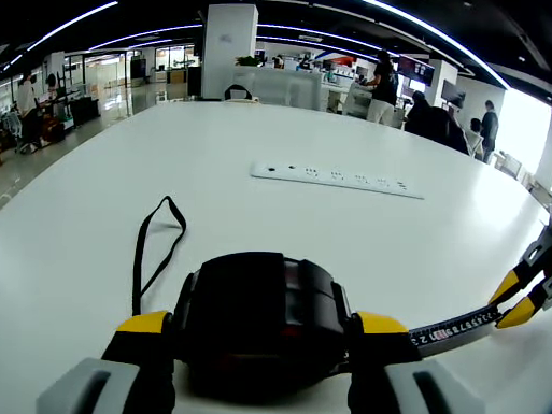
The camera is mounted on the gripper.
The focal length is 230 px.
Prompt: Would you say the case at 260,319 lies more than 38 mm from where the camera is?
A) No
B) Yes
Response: B

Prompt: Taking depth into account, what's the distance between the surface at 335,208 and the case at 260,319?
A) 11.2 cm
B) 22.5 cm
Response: B

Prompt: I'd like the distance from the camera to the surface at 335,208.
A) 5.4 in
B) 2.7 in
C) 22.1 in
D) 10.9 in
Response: D

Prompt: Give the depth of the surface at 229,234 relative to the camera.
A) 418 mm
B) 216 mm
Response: B

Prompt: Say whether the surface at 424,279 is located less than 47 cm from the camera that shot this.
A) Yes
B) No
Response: A

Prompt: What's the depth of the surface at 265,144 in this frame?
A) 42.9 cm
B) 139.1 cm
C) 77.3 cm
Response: A

